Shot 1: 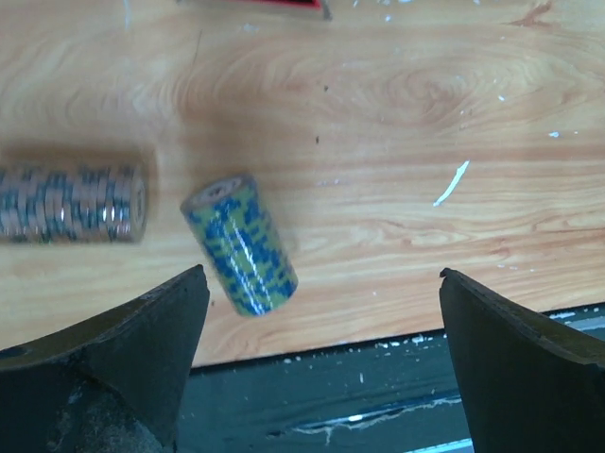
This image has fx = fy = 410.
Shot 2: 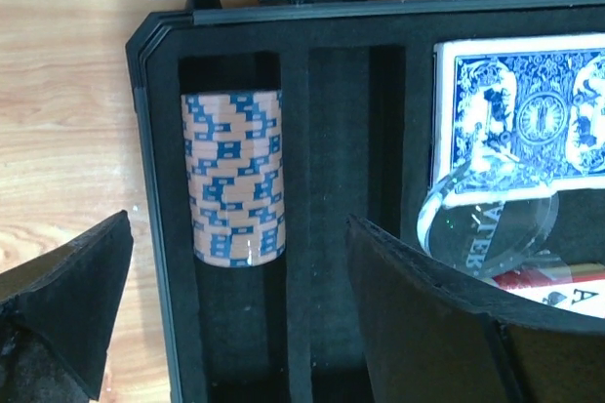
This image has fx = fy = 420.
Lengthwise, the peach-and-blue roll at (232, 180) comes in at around 69mm.
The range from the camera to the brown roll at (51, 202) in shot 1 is 171mm.
